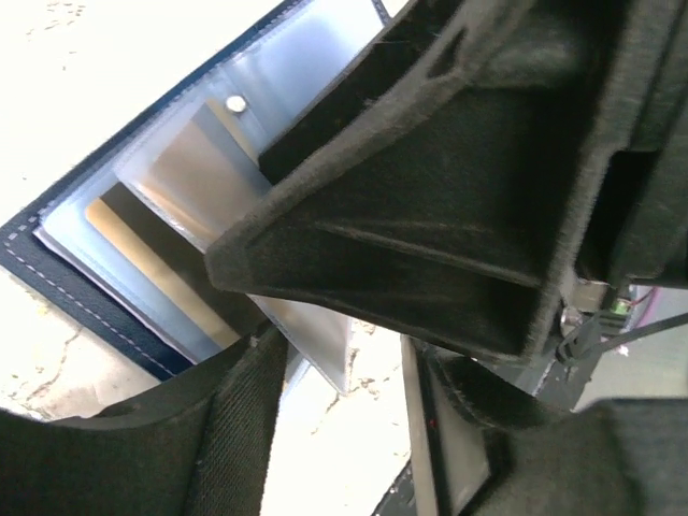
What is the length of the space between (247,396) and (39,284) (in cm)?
7.2

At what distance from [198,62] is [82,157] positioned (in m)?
0.05

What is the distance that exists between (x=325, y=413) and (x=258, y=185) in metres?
0.10

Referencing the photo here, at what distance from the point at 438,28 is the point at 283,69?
0.06 metres

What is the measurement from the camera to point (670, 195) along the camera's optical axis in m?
0.08

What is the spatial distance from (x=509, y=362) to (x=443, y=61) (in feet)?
0.21

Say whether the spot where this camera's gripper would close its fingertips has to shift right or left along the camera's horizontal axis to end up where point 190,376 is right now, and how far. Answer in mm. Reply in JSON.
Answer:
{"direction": "left", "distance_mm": 30}

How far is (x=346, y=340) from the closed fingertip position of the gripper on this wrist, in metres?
0.03

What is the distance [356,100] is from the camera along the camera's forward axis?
0.14 metres

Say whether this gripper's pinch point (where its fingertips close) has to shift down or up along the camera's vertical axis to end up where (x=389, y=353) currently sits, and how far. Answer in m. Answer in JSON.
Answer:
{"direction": "down", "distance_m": 0.024}

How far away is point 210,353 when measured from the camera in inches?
5.81

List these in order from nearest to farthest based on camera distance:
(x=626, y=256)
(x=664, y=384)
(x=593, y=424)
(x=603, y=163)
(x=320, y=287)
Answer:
(x=593, y=424) → (x=603, y=163) → (x=626, y=256) → (x=320, y=287) → (x=664, y=384)

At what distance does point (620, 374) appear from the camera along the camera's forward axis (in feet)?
1.36

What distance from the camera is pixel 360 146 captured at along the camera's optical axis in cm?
8.7

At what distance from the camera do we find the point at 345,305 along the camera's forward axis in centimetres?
11.4

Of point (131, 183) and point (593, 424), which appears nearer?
point (593, 424)

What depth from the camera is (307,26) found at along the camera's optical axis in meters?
0.17

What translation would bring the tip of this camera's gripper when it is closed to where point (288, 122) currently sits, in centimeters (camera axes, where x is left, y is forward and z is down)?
(1.9, 1.5, -6.8)

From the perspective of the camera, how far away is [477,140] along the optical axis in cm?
8.3

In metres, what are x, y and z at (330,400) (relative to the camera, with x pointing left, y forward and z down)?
(0.005, 0.196, 0.060)

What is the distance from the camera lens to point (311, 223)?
0.339ft

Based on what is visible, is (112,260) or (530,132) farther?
(112,260)

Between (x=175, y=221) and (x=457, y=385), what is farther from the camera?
(x=175, y=221)

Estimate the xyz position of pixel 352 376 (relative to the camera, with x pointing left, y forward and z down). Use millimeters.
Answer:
(-4, 203, 52)

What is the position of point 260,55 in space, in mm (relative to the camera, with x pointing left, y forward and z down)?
(27, 155, -67)

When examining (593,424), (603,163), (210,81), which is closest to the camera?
(593,424)

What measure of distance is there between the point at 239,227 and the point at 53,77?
68 millimetres
